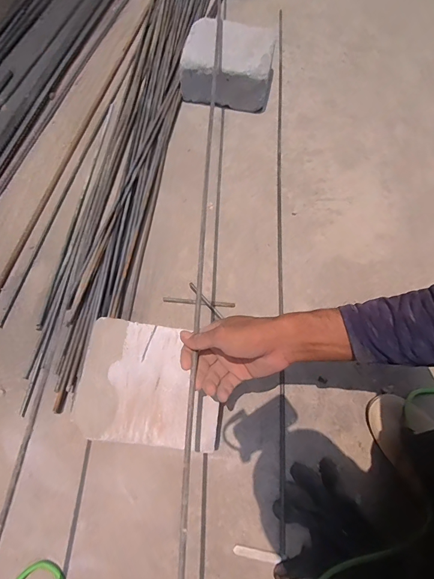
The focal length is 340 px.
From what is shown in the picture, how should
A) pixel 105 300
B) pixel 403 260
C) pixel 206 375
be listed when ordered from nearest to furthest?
pixel 206 375, pixel 105 300, pixel 403 260

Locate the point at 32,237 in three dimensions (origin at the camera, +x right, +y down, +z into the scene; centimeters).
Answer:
(-37.1, -10.4, 68.3)

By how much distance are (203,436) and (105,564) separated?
0.242 meters

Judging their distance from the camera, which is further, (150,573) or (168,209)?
(168,209)

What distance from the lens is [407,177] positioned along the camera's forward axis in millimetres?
766

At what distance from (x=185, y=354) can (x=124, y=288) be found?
0.873 ft

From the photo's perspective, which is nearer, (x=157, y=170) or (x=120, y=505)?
(x=120, y=505)

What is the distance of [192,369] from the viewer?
408 mm

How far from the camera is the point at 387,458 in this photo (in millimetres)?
532

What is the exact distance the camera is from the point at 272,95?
85.4cm

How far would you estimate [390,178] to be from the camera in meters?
0.764

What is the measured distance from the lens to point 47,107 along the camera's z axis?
2.727 feet

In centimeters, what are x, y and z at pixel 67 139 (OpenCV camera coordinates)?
(-34.1, -34.1, 77.8)

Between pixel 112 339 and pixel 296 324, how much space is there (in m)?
0.276

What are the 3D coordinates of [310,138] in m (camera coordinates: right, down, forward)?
(0.218, -0.354, 0.801)

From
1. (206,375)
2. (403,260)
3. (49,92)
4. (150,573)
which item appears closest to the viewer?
(206,375)

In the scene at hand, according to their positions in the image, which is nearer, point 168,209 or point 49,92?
point 168,209

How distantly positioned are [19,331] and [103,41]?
832 mm

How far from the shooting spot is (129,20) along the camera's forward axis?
975 mm

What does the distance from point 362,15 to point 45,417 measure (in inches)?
51.68

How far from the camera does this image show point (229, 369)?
0.421 m

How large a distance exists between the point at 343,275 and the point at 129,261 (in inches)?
16.15

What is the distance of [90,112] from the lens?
81.8cm
